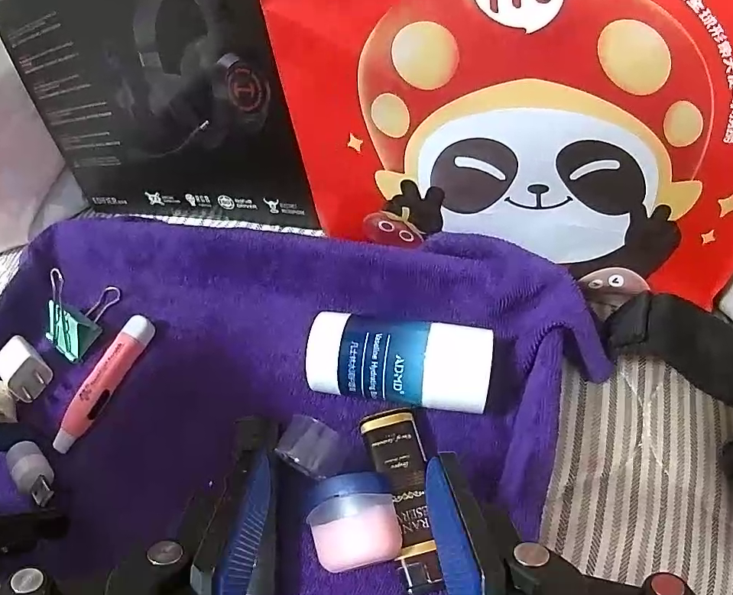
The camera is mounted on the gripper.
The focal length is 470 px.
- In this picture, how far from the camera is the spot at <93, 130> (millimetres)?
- Depth: 265 millimetres.
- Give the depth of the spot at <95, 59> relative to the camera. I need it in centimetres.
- It's 21.9 centimetres away.
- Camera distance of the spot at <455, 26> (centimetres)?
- Roughly 15.1 centimetres from the viewpoint.
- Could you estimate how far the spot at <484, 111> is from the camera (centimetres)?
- Somewhere near 17.2 centimetres.
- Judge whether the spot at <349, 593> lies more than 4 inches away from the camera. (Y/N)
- Y
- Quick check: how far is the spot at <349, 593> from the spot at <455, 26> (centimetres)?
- That's roughly 21.7 centimetres.
